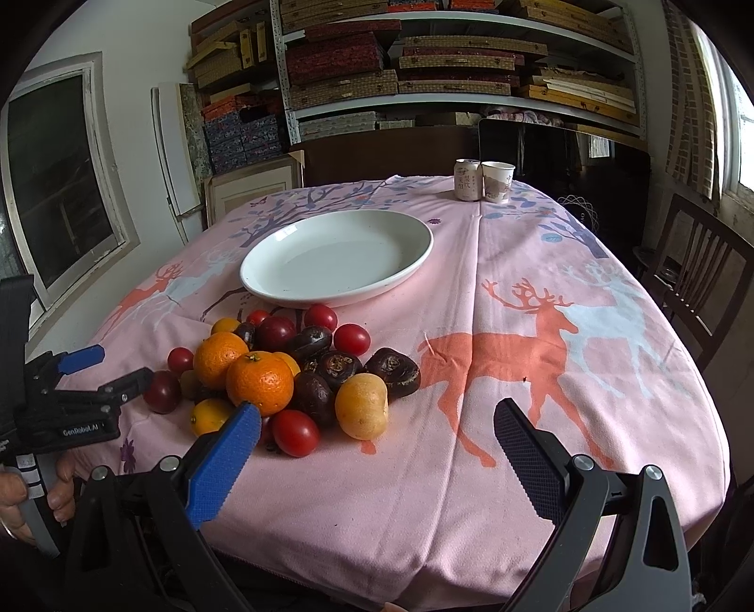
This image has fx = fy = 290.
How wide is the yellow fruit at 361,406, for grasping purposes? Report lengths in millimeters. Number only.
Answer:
33
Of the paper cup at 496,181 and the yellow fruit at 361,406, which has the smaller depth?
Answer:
yellow fruit
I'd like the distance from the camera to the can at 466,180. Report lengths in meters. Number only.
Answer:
0.551
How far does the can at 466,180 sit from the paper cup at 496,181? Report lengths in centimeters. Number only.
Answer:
6.7
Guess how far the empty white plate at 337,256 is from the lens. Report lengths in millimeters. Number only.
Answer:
402
